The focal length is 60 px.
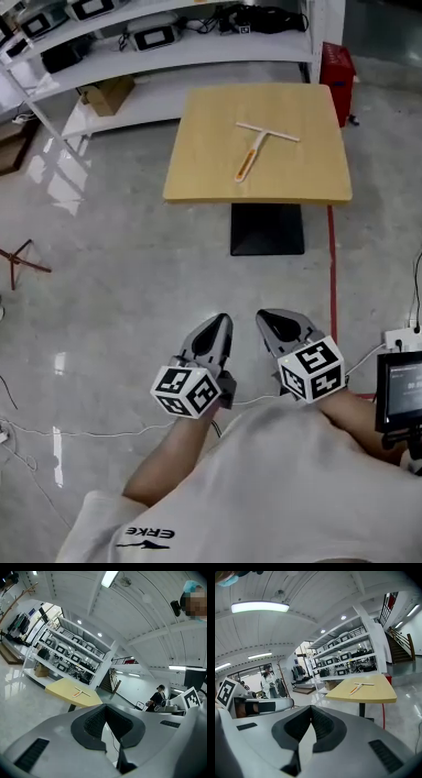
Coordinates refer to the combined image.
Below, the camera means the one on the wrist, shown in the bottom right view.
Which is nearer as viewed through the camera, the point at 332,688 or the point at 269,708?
the point at 269,708

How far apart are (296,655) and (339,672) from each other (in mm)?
4719

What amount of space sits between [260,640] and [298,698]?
2.997 metres

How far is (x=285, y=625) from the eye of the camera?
164.3 centimetres

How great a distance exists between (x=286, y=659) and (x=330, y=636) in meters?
4.132

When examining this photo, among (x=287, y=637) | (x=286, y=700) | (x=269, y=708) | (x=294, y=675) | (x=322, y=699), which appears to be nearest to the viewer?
(x=269, y=708)

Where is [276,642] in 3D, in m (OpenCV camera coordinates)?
(-2.000, -1.570, 2.386)

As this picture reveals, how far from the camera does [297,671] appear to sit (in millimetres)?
4904

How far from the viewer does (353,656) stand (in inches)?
58.80

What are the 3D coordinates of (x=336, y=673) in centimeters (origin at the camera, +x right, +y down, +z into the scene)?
(54.3, -4.2, 183.1)

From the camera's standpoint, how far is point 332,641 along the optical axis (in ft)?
5.141

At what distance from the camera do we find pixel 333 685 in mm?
2133

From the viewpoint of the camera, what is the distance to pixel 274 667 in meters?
3.820

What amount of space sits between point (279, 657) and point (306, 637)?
2.876m

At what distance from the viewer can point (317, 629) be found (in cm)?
221.9

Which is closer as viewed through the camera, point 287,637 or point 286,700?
point 286,700

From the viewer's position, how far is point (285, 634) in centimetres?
212.8
